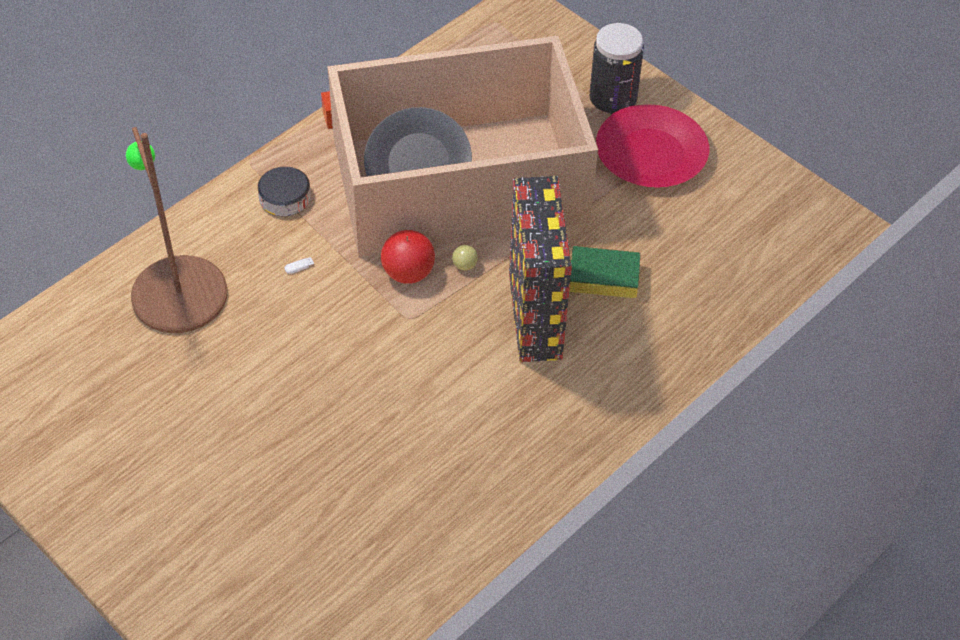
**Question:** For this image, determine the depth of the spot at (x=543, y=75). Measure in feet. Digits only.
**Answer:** 8.6

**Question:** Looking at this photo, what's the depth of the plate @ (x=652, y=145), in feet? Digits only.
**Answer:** 8.7

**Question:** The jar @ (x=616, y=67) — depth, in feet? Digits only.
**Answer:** 8.6

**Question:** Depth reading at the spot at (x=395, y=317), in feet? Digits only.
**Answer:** 8.0

